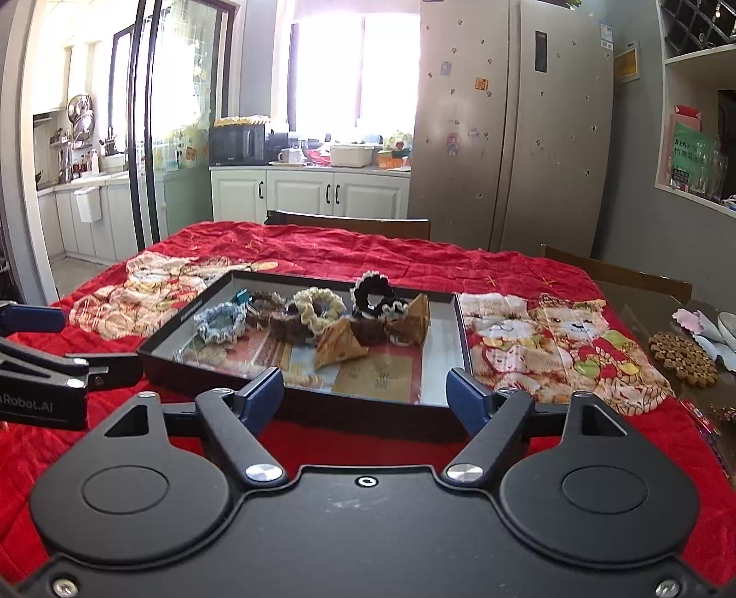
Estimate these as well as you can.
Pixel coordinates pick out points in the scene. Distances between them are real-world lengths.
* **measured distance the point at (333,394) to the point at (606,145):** 1.619 m
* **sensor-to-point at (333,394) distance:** 0.256 m
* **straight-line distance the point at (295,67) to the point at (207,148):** 0.882 m
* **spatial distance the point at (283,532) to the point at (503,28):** 1.676 m
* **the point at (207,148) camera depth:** 2.157 m
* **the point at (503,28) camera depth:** 1.074 m
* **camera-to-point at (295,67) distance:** 2.111 m
